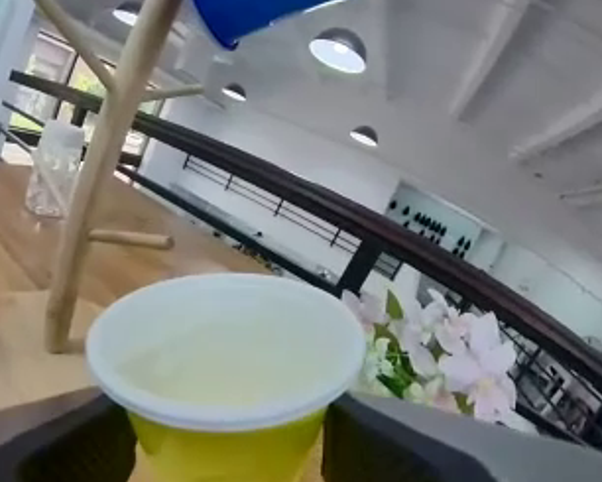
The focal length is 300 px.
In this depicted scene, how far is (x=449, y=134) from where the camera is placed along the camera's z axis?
5.806 meters

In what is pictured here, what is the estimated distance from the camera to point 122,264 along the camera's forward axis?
36.6cm

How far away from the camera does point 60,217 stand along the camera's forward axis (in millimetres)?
374

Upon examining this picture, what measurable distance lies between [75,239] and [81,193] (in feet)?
0.100

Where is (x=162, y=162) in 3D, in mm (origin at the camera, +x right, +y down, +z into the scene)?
(-3397, -2016, 6687)

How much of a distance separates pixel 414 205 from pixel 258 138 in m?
4.078

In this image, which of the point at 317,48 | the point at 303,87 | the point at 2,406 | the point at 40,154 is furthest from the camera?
the point at 303,87

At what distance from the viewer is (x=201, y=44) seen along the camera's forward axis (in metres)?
3.805

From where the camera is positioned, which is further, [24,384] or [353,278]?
[353,278]

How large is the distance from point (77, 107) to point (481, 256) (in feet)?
27.095

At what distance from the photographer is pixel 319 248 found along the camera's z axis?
6.726 m

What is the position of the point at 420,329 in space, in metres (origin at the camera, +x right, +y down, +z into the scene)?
(0.121, 0.087, 0.292)

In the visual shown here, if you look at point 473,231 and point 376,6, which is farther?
point 473,231

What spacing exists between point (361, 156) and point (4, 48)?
20.422ft

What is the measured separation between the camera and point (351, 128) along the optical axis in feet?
20.669

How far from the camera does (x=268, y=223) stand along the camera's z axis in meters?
6.894

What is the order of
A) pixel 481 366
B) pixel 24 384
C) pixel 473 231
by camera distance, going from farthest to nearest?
1. pixel 473 231
2. pixel 481 366
3. pixel 24 384

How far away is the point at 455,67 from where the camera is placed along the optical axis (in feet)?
13.289

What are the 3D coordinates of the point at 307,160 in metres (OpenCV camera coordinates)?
(0.188, -1.817, 6.659)

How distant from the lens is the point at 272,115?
6.674 meters

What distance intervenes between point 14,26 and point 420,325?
210.4 centimetres

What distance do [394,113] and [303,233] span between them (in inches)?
126.11

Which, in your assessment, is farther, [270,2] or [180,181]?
[180,181]
